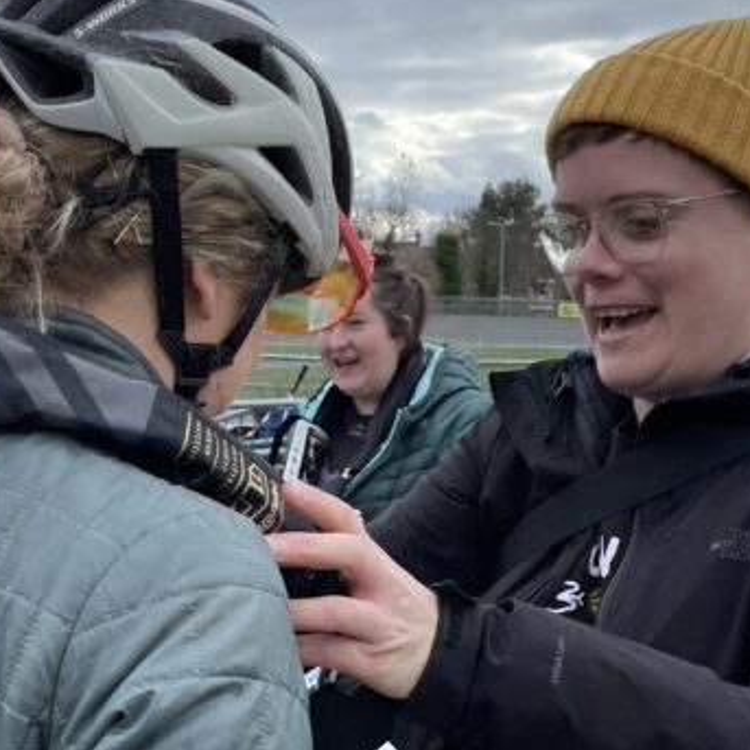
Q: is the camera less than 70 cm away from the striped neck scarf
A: No
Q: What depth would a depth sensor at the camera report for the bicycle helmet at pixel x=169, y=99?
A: 114 cm
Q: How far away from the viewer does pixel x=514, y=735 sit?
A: 123 cm
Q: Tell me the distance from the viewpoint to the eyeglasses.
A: 149 cm
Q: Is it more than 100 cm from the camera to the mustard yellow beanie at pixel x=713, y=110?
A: Yes
